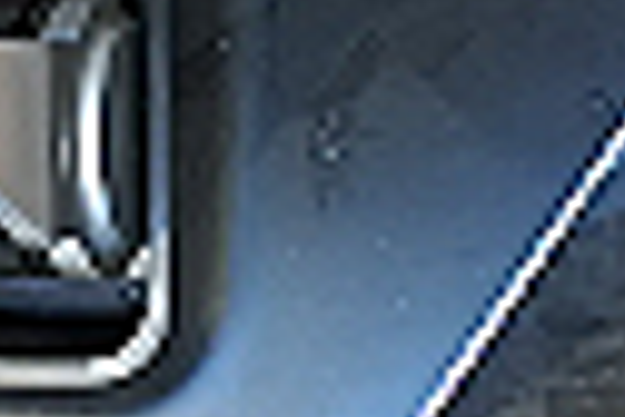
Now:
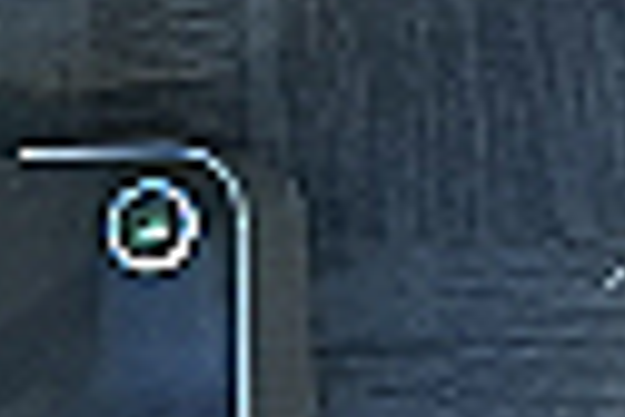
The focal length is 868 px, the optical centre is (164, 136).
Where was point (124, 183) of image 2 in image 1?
out of view
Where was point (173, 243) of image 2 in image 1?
out of view
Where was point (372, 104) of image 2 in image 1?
out of view
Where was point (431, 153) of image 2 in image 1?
out of view
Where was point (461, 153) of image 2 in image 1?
out of view
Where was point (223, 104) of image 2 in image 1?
out of view
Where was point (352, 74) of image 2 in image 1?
out of view
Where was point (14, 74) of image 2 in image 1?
out of view
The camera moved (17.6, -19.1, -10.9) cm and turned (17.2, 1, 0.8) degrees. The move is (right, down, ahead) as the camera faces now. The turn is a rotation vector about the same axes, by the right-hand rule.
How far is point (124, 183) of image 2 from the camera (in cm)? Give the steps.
In image 1: out of view, so can't triangulate
Depth by eye ≈ 56.7 cm
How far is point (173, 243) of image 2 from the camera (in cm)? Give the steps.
In image 1: out of view, so can't triangulate
Depth by eye ≈ 53.9 cm
